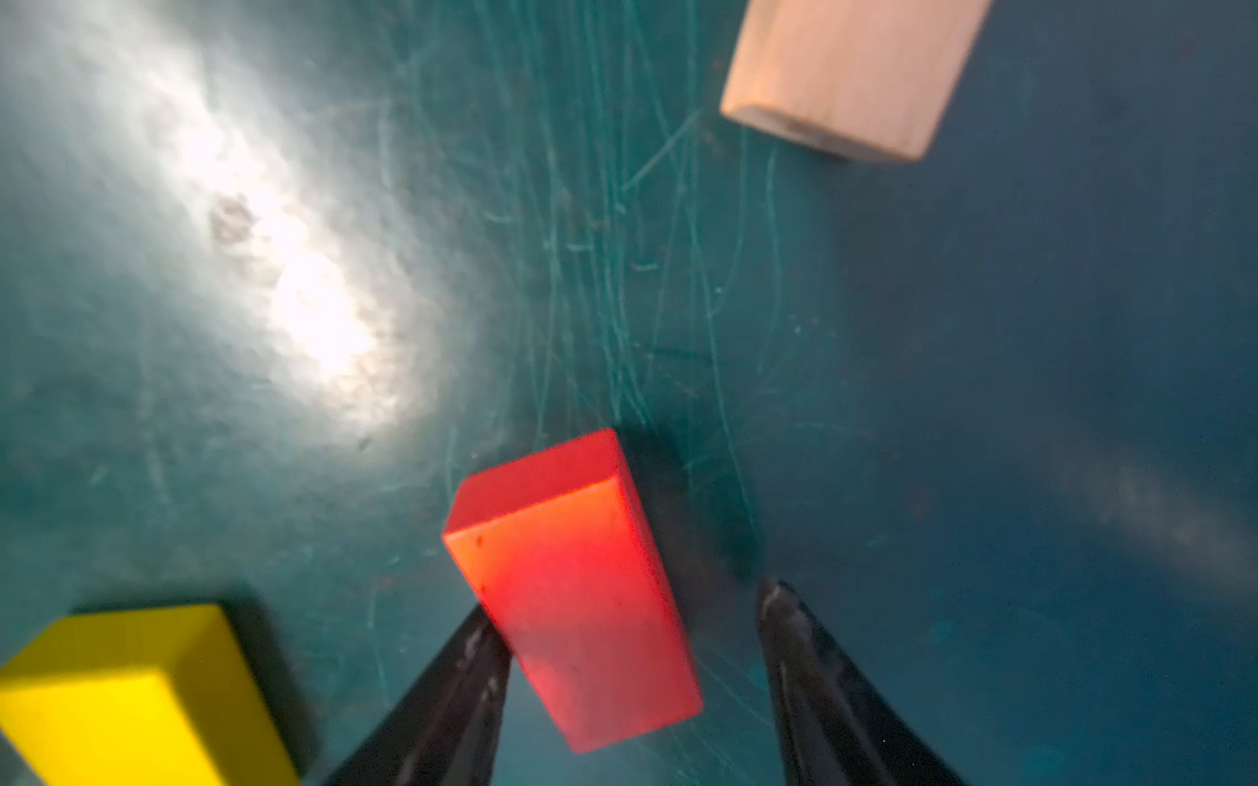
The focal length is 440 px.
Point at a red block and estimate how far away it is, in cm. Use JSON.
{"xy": [548, 536], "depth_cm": 7.5}
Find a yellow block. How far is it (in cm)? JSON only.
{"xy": [128, 694], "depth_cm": 7.6}
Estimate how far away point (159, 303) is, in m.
0.067
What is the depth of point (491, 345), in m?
0.076
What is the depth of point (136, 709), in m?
0.077
